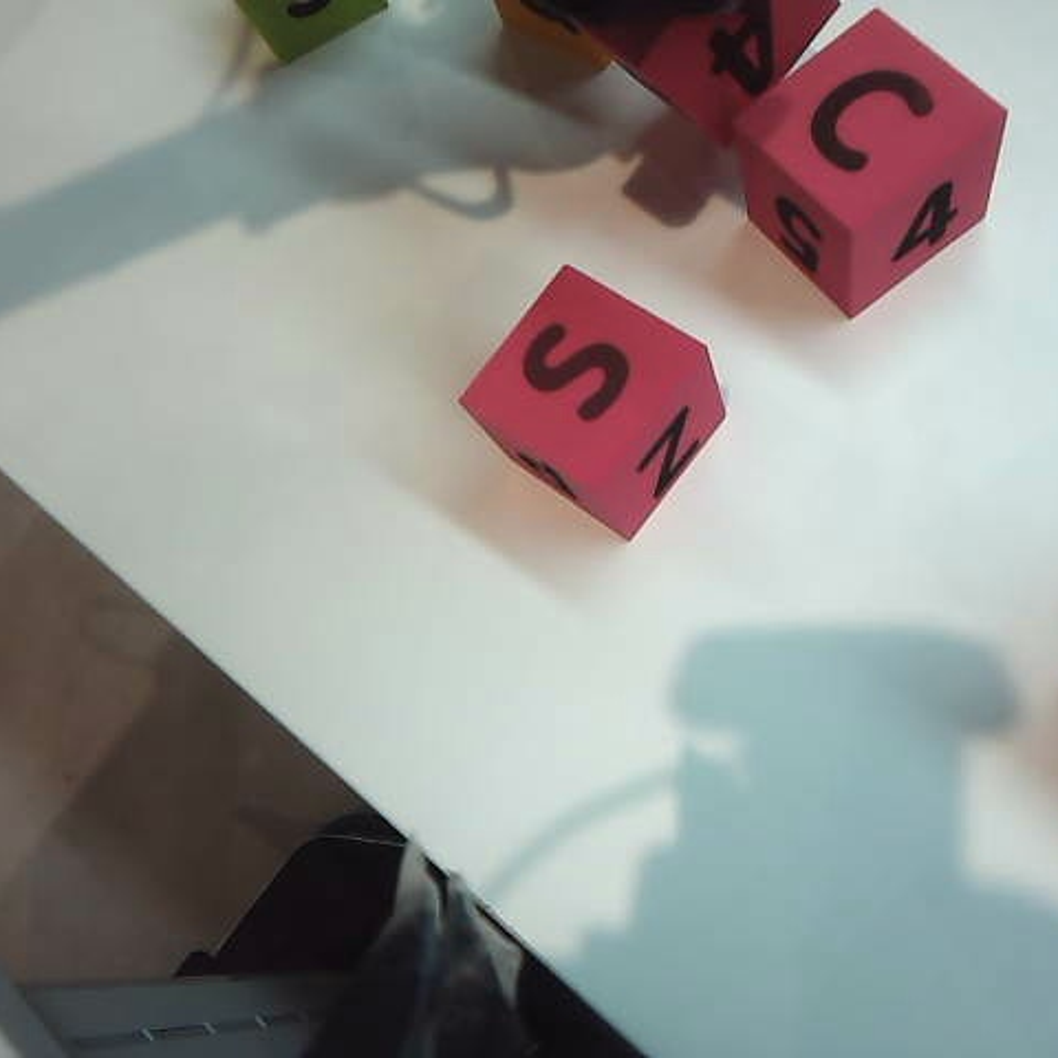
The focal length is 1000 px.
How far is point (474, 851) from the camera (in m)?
0.297
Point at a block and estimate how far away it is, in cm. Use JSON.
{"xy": [600, 397], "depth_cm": 27.1}
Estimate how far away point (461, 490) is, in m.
0.332
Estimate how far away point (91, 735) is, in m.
1.234
